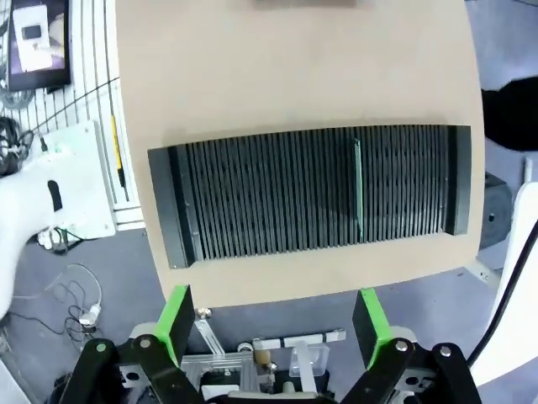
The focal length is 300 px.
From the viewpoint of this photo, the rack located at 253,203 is 42.8 cm away.
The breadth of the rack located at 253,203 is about 17.7 cm.
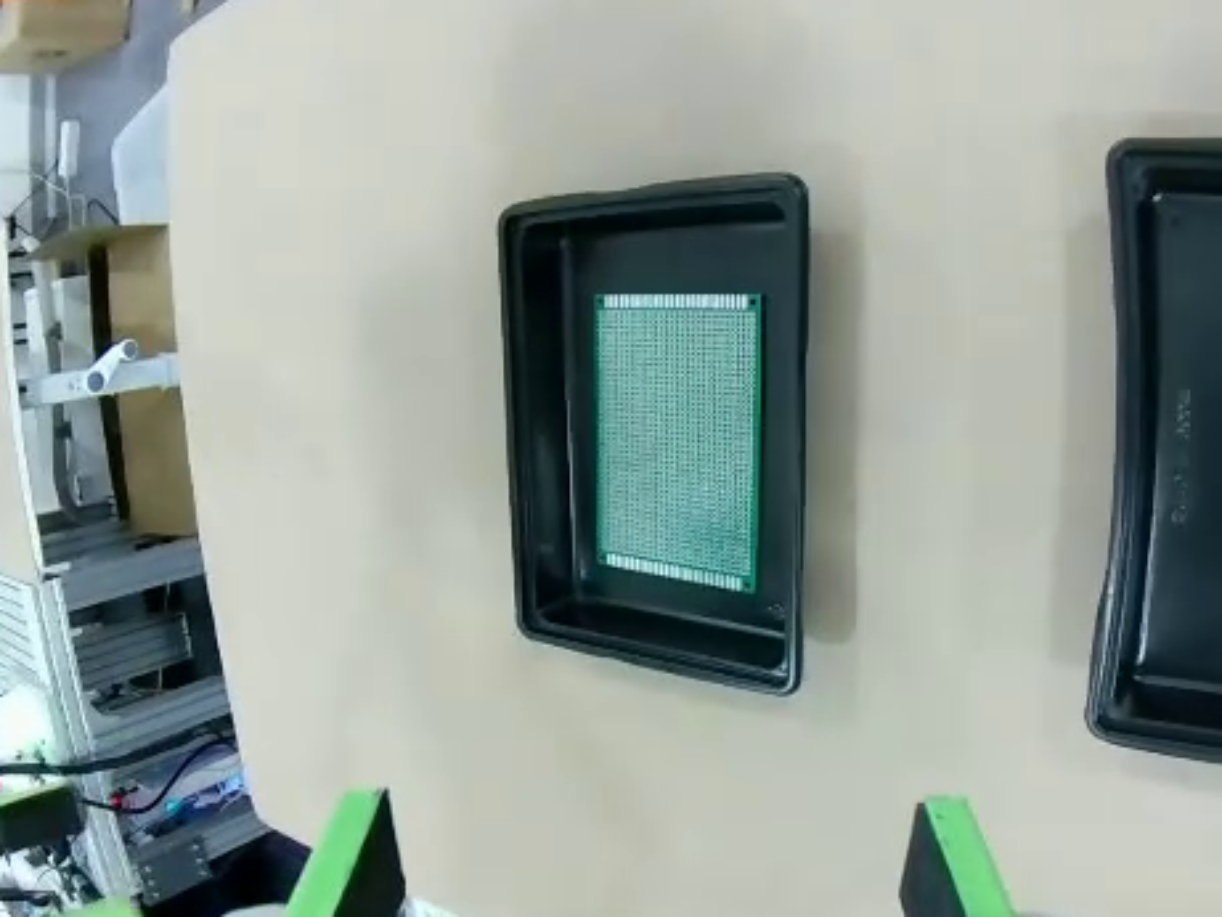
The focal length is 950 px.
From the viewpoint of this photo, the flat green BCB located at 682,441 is 38.7 cm away.
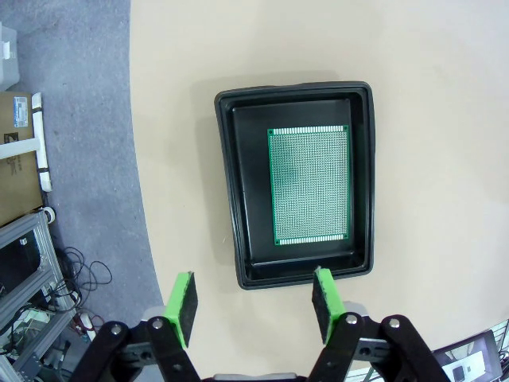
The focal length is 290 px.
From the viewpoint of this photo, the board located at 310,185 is 28.1 cm away.
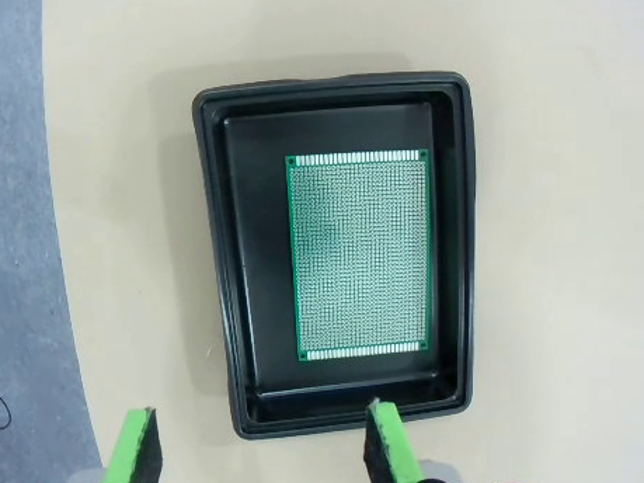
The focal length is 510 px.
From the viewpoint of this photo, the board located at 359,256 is 28.1 cm away.
